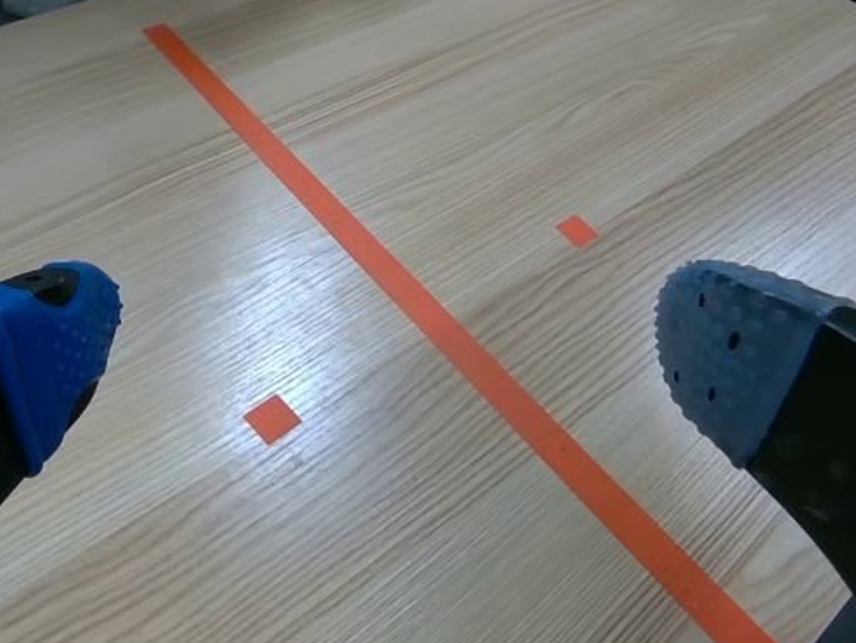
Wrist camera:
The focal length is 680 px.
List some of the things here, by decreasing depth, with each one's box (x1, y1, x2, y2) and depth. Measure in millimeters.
1. orange tape square: [556, 215, 600, 248], 386 mm
2. orange tape square: [244, 395, 302, 445], 310 mm

